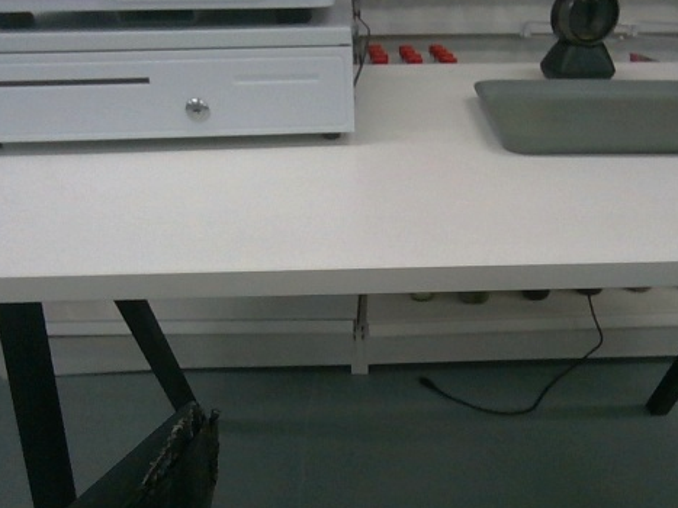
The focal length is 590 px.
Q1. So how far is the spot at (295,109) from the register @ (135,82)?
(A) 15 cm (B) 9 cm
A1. (A) 15 cm

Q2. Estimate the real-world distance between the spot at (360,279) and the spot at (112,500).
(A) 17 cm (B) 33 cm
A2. (B) 33 cm

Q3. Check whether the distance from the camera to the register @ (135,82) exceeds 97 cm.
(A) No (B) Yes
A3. (A) No

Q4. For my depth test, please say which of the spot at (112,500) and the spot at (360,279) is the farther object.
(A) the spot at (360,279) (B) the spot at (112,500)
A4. (A) the spot at (360,279)

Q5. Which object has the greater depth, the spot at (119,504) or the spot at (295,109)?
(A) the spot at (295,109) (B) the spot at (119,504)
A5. (A) the spot at (295,109)

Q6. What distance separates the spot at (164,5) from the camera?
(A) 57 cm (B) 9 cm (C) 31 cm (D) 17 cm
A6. (A) 57 cm

